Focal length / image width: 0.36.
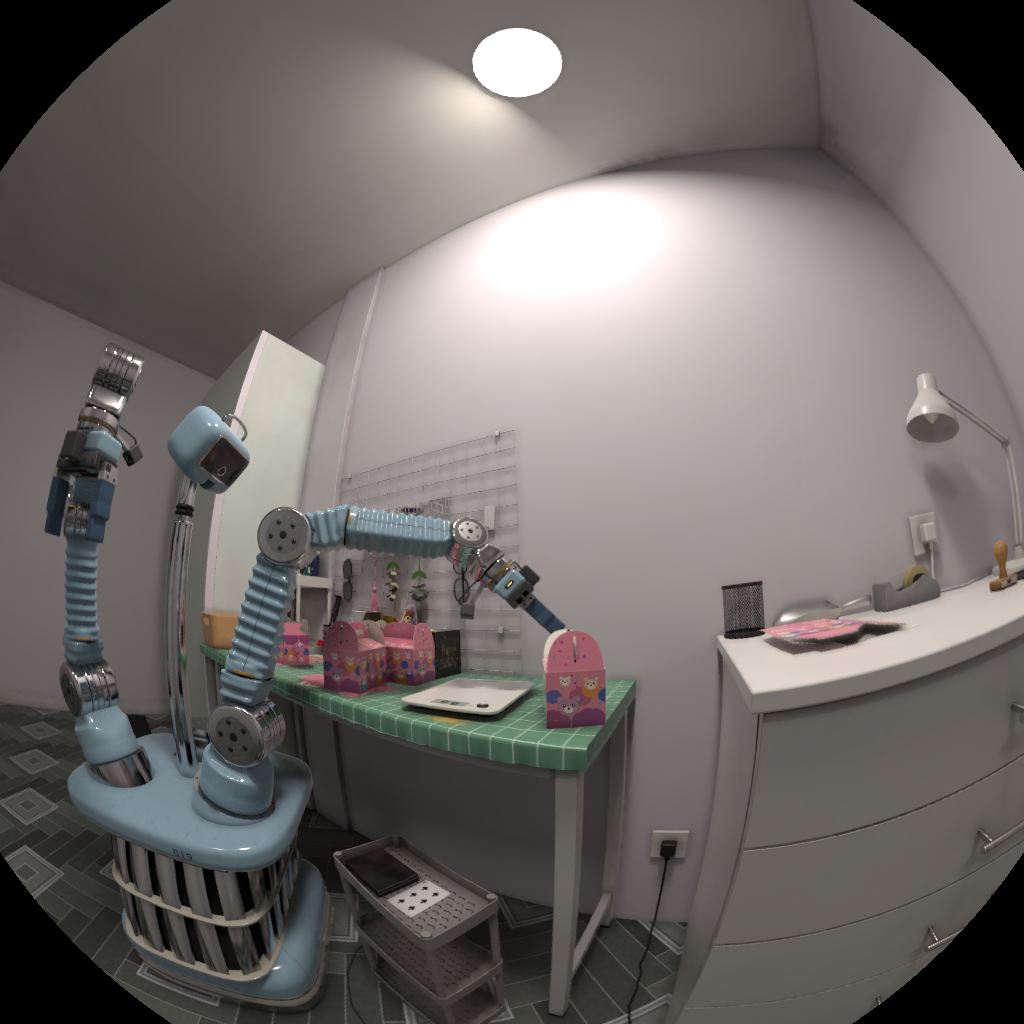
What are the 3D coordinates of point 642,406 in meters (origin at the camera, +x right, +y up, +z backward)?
(0.303, 0.245, -0.802)

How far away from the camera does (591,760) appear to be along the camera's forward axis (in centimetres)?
36.8

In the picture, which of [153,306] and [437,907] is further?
[153,306]

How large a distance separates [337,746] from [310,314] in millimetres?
2208

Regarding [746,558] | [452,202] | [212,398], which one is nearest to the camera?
[746,558]

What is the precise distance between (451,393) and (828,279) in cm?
118.9

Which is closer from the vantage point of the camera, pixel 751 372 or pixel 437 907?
pixel 437 907

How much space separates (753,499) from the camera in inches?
25.53

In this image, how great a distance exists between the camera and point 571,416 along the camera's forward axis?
34.71 inches

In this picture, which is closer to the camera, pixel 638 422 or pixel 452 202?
pixel 638 422

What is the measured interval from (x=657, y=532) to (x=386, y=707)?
2.013 ft

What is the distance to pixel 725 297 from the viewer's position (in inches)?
29.34

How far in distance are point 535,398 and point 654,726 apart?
834 mm

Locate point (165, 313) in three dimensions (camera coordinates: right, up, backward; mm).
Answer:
(-2188, 1253, -1356)

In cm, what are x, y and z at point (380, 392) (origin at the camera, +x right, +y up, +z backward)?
(-48.6, 44.1, -126.2)

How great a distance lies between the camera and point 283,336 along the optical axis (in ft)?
6.21

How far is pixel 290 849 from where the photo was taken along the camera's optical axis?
18.62 inches

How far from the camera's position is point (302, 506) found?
1.31m

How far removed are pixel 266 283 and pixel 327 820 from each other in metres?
2.57

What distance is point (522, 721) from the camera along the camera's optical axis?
18.43 inches

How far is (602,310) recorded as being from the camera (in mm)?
906

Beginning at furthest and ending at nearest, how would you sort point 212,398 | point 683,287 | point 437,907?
point 212,398 > point 683,287 > point 437,907

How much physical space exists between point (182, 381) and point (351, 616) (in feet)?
8.12
